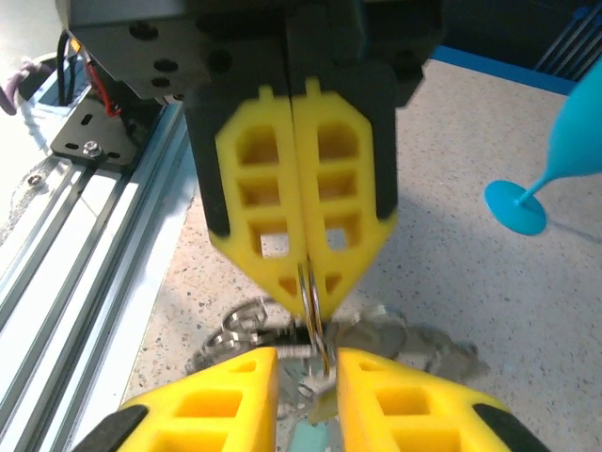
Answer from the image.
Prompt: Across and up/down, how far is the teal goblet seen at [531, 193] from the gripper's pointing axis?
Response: The gripper should go 23.9 cm right and 6.4 cm down.

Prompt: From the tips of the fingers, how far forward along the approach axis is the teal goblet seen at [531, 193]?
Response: About 29.5 cm along the axis.

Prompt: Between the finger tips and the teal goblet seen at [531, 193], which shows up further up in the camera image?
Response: In the camera image, the teal goblet seen at [531, 193] appears further up.

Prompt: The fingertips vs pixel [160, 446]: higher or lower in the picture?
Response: The fingertips are higher in the picture.

